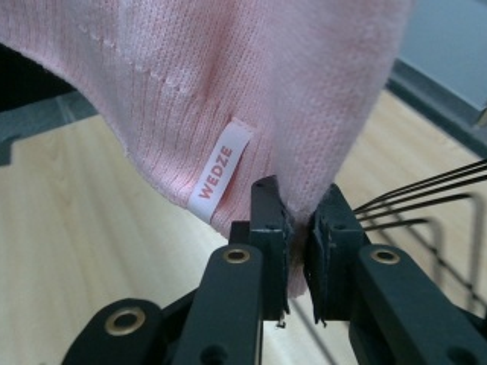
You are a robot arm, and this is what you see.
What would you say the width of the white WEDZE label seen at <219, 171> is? 1.2 cm
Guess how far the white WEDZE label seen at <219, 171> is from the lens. 13.8 cm
